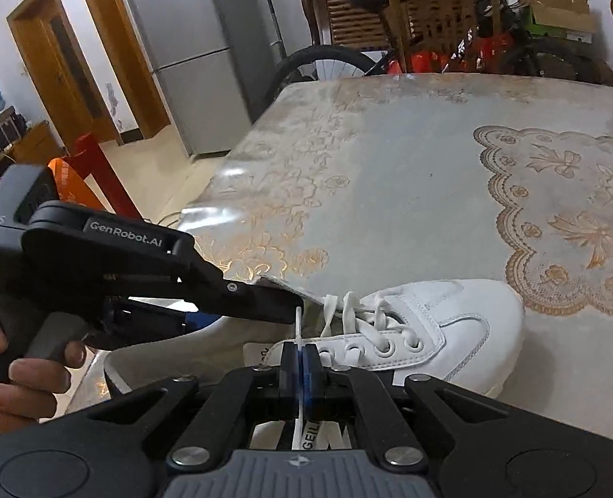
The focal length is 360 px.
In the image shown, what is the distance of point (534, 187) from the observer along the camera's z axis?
1.029 feet

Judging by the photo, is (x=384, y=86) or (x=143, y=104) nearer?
(x=384, y=86)

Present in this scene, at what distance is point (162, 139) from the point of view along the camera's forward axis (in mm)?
2794

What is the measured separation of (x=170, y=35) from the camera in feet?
5.48

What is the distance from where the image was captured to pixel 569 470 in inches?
1.64

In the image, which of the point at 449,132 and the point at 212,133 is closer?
the point at 449,132

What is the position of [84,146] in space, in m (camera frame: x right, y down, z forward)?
(-0.519, -0.246, 0.718)

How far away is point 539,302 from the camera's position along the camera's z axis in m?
0.22

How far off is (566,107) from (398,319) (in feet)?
1.71

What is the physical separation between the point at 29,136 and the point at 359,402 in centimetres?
397.4

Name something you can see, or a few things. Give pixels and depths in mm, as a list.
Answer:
- table (401, 178): 367 mm
- white shoe (445, 319): 157 mm

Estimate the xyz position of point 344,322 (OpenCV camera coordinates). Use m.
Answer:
(0.017, 0.033, 0.160)

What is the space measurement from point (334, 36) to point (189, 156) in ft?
3.99

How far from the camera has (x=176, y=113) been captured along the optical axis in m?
2.04

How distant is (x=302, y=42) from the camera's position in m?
2.12

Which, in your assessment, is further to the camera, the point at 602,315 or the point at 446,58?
the point at 446,58

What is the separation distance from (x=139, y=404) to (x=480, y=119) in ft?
1.66

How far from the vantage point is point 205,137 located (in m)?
2.15
